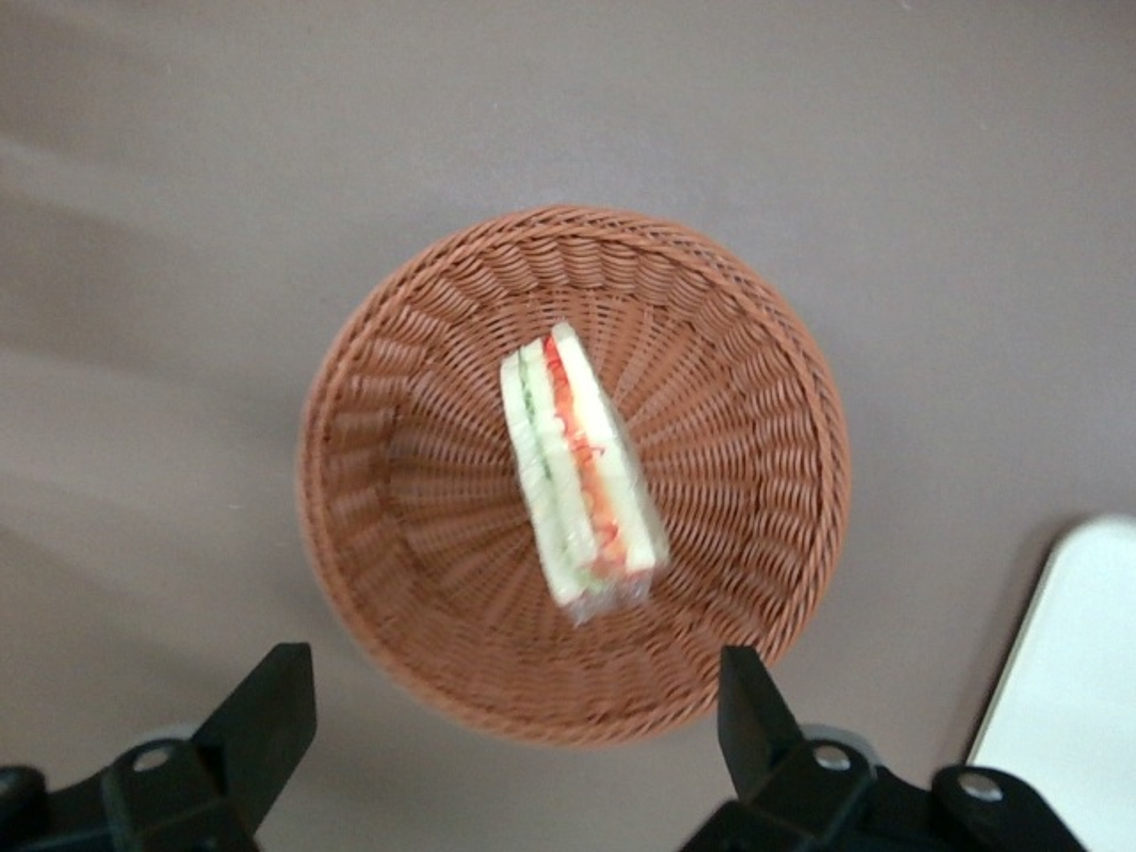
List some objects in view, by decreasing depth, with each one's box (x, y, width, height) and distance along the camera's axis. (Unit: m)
- white rectangular board: [969, 517, 167, 335], 0.438 m
- brown wicker basket: [300, 206, 548, 540], 0.412 m
- wrapped sandwich: [501, 323, 168, 300], 0.295 m

